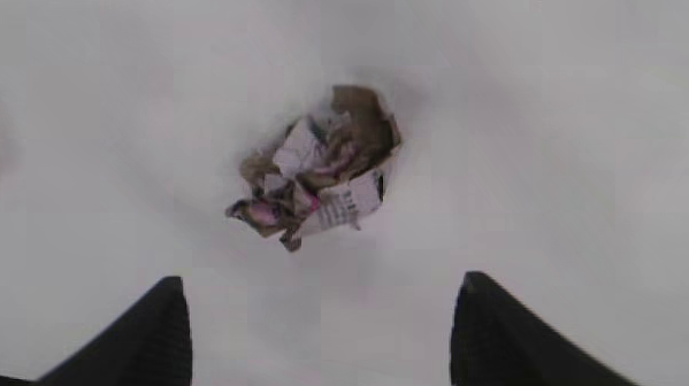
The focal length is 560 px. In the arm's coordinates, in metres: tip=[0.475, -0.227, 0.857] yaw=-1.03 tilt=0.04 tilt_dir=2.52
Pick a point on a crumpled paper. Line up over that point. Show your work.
Crumpled paper: at (319, 175)
Where the gripper would land: (320, 199)
Gap right in the picture ≈ 0.000 m
Gap up in the picture ≈ 0.007 m
Picture right, in the arm's axes = (cos(yaw), sin(yaw)) = (cos(-1.03), sin(-1.03)) = (0.515, -0.857)
Picture up, in the arm's axes = (-sin(yaw), cos(yaw)) = (0.857, 0.515)
Move = gap right * picture right + gap up * picture up = 0.000 * (0.515, -0.857) + 0.007 * (0.857, 0.515) = (0.006, 0.004) m
Target = tip + move = (0.475, -0.227) + (0.006, 0.004) = (0.481, -0.223) m
Distance to move = sqrt(0.006^2 + 0.004^2) = 0.007 m
Lined up before the move (within 0.02 m)? 0.007 < 0.02, so yes
